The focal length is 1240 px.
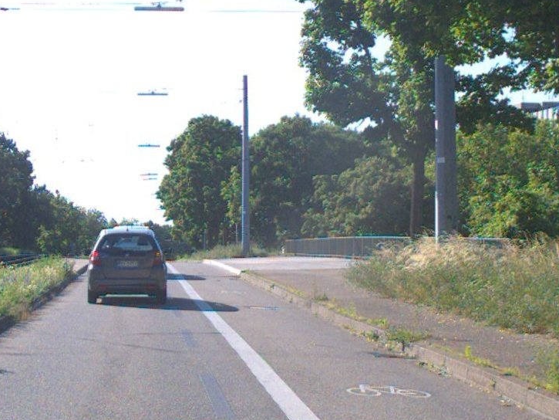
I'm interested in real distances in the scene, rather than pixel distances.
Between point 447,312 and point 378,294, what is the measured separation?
5507 millimetres

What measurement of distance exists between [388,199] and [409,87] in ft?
131

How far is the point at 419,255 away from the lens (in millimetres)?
24421

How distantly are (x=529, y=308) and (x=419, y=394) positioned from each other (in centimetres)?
595

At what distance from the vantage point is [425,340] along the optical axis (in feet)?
53.2

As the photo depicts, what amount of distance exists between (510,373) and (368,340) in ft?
19.1

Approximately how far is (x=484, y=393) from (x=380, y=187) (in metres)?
57.0

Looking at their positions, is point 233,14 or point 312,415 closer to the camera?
point 312,415

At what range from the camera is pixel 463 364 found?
13.7 meters

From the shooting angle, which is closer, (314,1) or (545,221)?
(314,1)

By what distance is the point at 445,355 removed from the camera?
574 inches

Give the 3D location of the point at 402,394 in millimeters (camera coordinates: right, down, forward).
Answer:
(1152, 1662, 11903)

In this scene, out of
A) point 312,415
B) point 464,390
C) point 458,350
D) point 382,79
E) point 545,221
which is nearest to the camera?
point 312,415

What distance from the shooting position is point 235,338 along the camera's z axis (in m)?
17.7

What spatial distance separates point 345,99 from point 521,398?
18.2 m

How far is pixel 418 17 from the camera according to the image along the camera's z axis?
1759cm

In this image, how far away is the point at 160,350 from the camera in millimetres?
15683

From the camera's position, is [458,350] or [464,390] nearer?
[464,390]

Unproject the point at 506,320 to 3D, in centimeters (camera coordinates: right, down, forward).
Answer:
(318, 148, 1792)

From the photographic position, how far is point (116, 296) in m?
25.6

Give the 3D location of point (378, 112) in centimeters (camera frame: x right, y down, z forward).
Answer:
(227, -216, 2931)

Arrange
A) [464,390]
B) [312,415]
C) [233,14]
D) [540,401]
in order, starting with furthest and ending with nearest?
[233,14] → [464,390] → [540,401] → [312,415]

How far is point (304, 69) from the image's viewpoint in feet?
95.6
